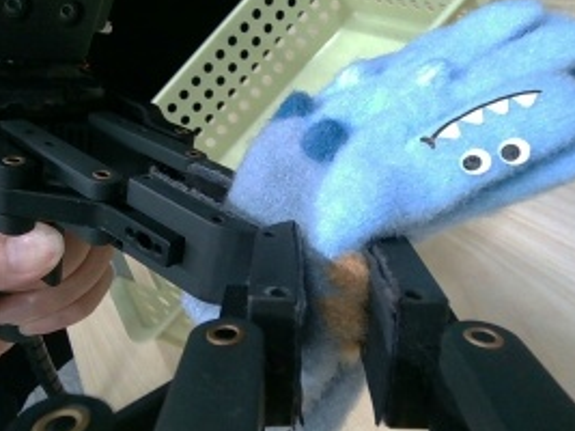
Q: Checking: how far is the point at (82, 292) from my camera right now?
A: 19.1 centimetres.
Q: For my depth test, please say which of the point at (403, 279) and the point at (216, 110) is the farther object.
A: The point at (216, 110).
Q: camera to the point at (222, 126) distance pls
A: 41.9 centimetres.
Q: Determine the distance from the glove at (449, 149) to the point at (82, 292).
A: 16.1 centimetres.
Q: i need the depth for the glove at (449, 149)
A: 8.7 centimetres.
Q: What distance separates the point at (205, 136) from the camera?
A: 41.7 centimetres.
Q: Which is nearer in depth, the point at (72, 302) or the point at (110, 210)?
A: The point at (110, 210).
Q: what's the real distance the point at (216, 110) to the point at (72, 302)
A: 25.3 centimetres.
